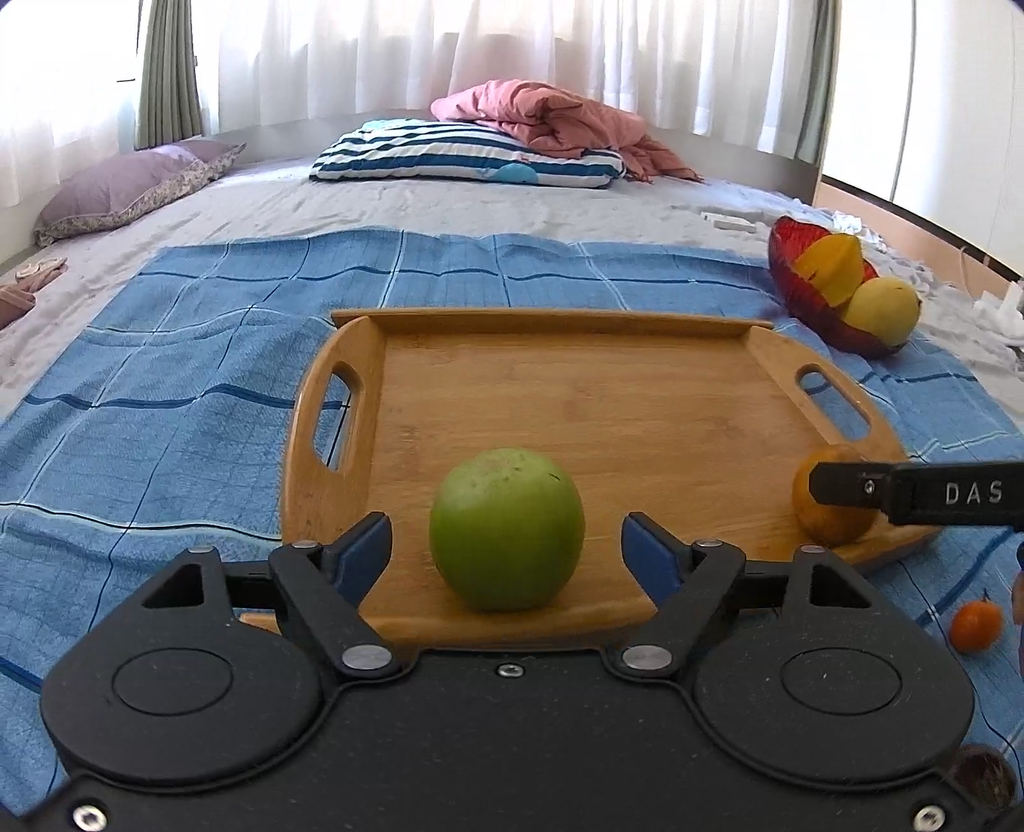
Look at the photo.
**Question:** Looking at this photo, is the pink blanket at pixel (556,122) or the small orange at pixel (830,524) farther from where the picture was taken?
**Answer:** The pink blanket.

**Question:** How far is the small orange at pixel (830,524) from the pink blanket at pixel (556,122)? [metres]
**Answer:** 0.994 m.

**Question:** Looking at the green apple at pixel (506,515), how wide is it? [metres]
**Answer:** 0.053 m.

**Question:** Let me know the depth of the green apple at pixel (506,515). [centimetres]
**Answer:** 15.5 cm.

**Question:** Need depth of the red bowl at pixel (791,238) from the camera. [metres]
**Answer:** 0.492 m.

